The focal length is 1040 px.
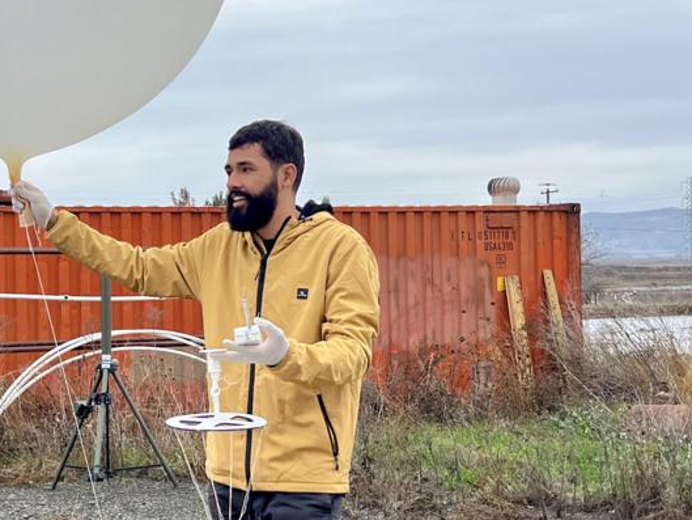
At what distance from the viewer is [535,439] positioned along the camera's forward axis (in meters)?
8.71

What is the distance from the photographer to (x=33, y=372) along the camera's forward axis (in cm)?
804

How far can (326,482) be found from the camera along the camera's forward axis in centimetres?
259

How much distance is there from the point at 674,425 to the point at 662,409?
0.61m

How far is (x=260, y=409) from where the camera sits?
103 inches

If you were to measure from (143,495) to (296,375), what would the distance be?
4457 millimetres

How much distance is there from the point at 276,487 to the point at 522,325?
8680 mm

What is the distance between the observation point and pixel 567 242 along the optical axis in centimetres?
1156

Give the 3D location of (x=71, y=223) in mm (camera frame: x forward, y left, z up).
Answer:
(2825, 765, 103)

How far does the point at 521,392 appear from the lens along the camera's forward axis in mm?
10310

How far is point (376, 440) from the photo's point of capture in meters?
7.37

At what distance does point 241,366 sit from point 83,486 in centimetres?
439

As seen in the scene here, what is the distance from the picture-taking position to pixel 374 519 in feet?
19.7

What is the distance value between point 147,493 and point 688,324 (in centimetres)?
562

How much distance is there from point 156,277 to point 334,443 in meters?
0.78

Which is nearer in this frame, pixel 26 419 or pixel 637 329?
pixel 26 419

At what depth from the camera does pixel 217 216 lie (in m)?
9.57

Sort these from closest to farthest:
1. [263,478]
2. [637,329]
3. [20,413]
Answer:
1. [263,478]
2. [20,413]
3. [637,329]

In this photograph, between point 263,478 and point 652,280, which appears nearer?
point 263,478

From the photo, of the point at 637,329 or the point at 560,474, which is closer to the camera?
the point at 560,474

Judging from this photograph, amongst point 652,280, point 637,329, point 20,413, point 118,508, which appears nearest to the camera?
point 118,508

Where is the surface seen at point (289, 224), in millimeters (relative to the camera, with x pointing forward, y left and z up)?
(2765, 151, 94)

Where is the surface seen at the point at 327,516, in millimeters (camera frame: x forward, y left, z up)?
(2604, 48, -640)
